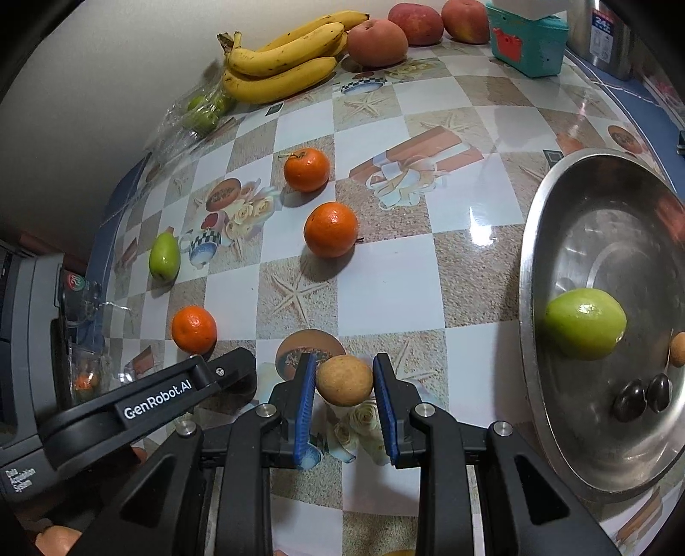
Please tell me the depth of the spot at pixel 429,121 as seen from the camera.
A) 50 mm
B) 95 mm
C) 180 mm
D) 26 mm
C
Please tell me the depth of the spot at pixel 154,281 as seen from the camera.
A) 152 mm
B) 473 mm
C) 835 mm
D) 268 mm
D
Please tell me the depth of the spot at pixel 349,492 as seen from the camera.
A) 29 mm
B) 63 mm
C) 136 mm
C
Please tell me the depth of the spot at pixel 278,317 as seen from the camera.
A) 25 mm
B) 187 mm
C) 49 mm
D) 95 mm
B
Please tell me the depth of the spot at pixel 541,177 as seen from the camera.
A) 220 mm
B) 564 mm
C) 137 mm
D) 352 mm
C
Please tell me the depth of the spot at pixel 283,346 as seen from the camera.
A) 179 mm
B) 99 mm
A
